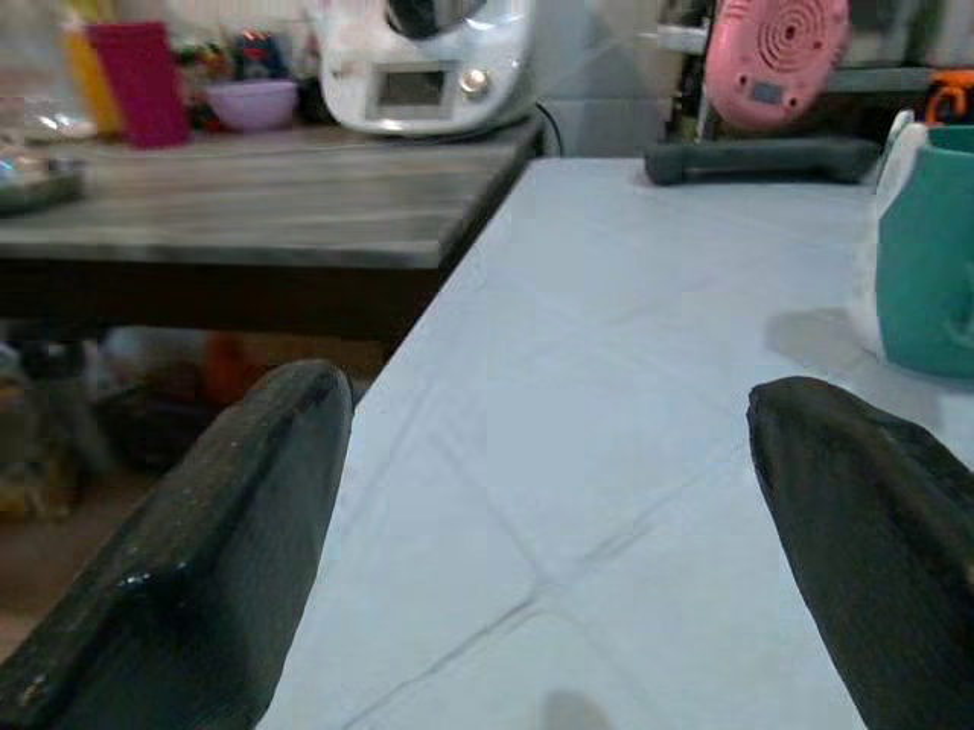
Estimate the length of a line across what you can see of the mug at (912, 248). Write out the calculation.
Real size ≈ 10.2 cm
Endpoints: (912, 120), (912, 368)
Size in pixels = 368 - 120 = 248 px
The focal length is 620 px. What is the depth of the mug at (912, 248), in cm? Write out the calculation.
Depth = focal length × real size / size in pixels = 620 × 10.2 / 248 = 25.5 cm
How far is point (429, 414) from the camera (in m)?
0.25
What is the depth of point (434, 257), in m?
0.45
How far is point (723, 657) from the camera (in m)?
0.15
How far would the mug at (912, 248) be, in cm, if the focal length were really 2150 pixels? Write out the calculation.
Depth = focal length × real size / size in pixels = 2150 × 10.2 / 248 = 88.4 cm
